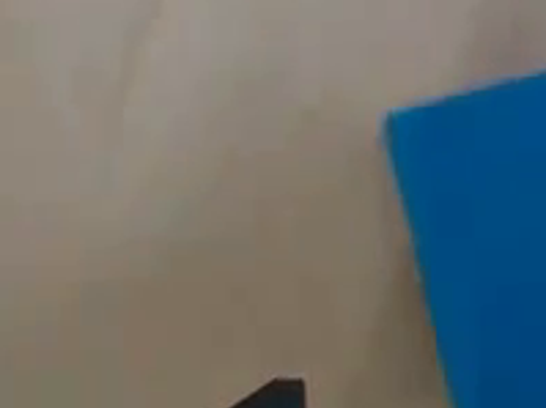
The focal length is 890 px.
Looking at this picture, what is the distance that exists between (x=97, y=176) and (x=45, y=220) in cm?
1.1

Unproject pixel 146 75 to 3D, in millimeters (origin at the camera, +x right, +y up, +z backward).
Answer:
(-19, 20, -140)

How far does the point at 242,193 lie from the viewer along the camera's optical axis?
141 mm

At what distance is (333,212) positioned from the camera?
141mm

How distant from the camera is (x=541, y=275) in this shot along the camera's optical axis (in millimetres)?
126

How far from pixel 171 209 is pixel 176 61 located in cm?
2.3

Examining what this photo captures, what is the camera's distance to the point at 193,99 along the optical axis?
0.140m

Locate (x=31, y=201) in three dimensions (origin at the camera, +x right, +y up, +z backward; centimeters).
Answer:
(-3.7, 0.0, -14.1)

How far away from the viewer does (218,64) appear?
0.140 m

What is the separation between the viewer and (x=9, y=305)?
14.2 cm

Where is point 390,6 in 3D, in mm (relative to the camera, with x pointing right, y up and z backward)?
(19, 31, -139)

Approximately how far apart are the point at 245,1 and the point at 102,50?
0.023 m

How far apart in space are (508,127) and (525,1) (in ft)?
0.081

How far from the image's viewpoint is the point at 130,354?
0.142 meters

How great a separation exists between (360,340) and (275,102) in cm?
4.0

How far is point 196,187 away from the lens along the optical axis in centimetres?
14.1

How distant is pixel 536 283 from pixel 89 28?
77 mm

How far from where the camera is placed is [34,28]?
13.9 cm
